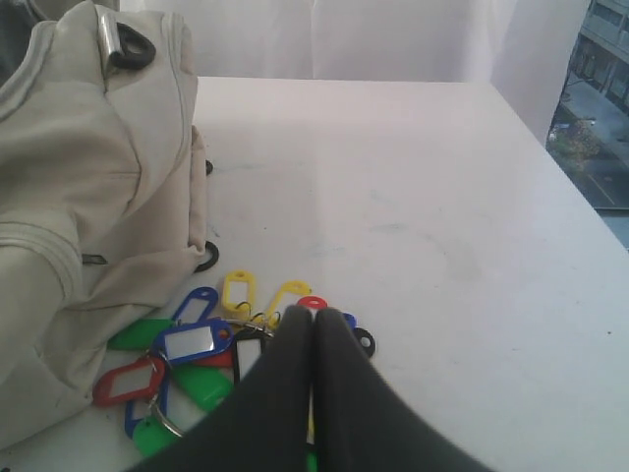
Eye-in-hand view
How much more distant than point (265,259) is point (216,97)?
About 257 mm.
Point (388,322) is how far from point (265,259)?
About 111 mm.
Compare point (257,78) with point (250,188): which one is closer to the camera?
Point (250,188).
